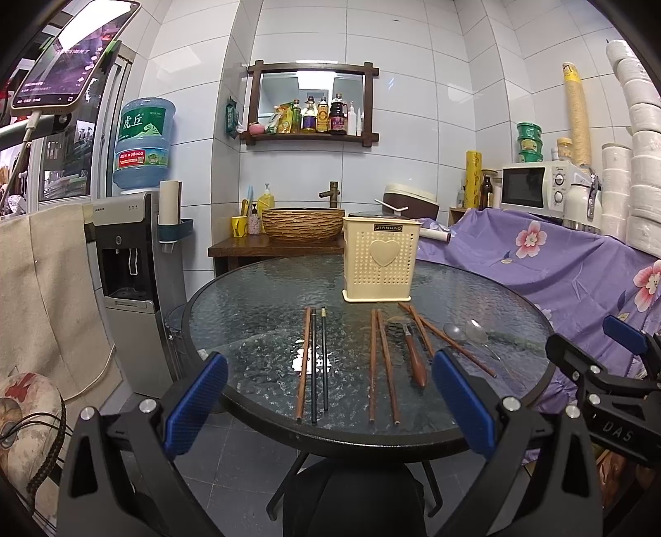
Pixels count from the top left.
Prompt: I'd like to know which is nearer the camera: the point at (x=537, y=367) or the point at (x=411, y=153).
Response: the point at (x=537, y=367)

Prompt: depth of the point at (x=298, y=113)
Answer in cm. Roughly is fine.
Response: around 118 cm

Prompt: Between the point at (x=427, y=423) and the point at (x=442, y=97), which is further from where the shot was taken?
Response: the point at (x=442, y=97)

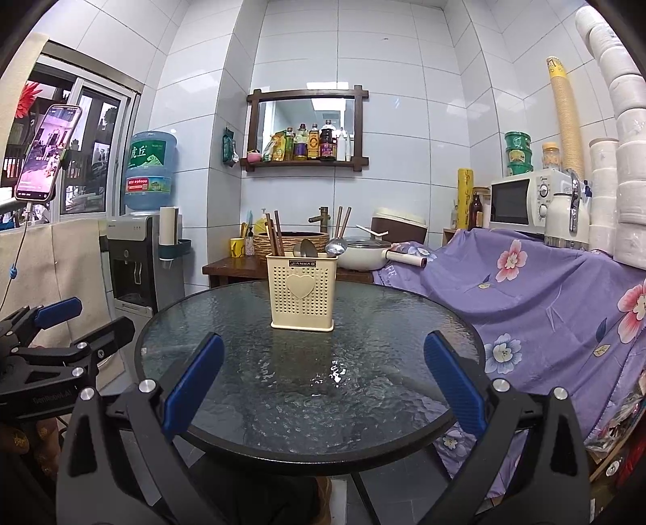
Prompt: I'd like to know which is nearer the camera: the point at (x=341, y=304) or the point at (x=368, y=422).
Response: the point at (x=368, y=422)

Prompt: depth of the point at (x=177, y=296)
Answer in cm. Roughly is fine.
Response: around 114 cm

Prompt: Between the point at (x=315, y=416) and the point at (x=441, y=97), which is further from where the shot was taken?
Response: the point at (x=441, y=97)

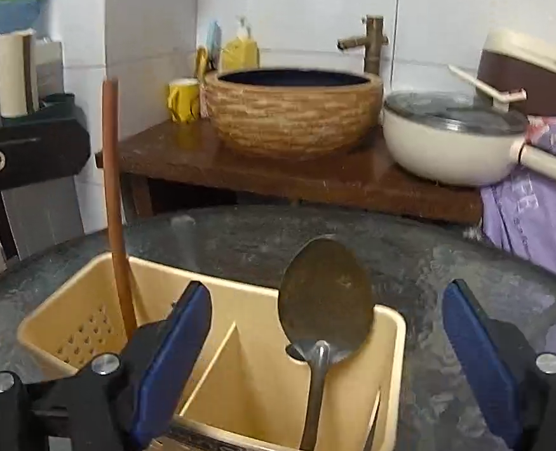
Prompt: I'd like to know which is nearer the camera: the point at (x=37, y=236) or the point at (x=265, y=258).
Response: the point at (x=265, y=258)

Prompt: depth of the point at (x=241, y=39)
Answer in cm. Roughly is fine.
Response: around 99 cm

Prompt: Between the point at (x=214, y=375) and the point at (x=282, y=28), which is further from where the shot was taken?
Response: the point at (x=282, y=28)

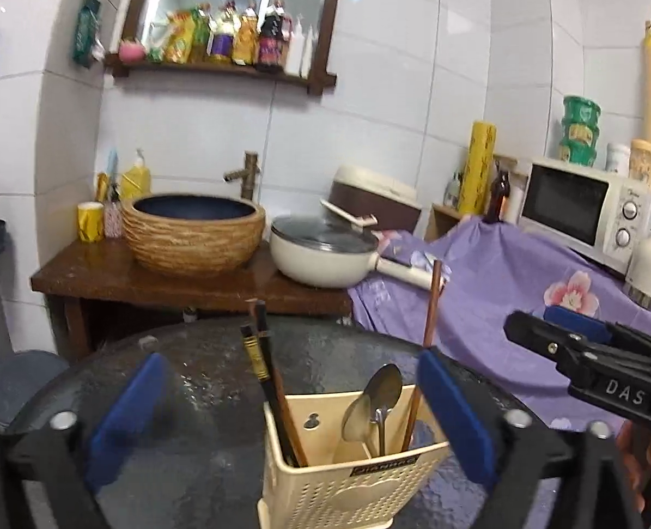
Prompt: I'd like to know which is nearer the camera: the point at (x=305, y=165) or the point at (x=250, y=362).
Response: the point at (x=250, y=362)

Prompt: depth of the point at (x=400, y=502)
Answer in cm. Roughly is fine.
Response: around 25 cm

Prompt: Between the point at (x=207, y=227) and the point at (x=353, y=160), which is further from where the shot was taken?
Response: the point at (x=353, y=160)

